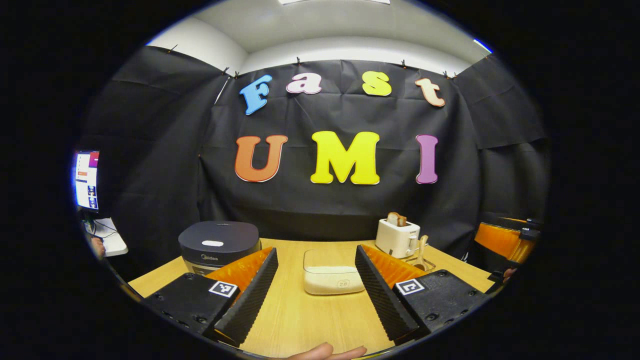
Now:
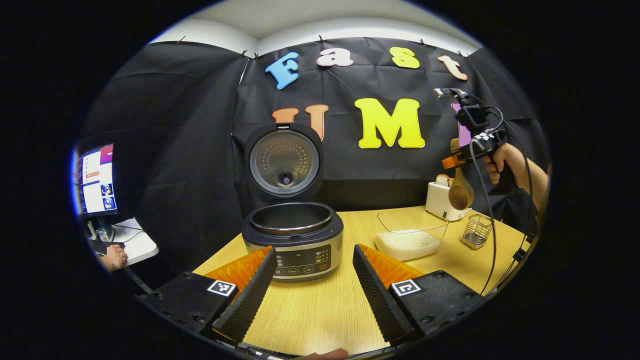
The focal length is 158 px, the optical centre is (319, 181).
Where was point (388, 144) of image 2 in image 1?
[340, 180]
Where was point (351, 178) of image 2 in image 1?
[299, 211]
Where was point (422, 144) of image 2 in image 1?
[376, 180]
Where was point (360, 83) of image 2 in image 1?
[322, 114]
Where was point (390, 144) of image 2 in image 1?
[342, 180]
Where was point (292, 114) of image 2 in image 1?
[253, 142]
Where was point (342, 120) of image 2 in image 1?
[298, 153]
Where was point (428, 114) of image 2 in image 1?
[387, 148]
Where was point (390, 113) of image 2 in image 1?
[346, 147]
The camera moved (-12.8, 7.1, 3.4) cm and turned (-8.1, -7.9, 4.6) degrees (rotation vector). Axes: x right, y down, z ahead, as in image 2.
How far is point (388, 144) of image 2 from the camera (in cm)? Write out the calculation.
Match in image 1: (340, 180)
Lens distortion: too large to triangulate
Estimated depth ≈ 65.2 cm
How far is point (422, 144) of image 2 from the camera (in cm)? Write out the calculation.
Match in image 1: (376, 180)
Lens distortion: too large to triangulate
Estimated depth ≈ 60.0 cm
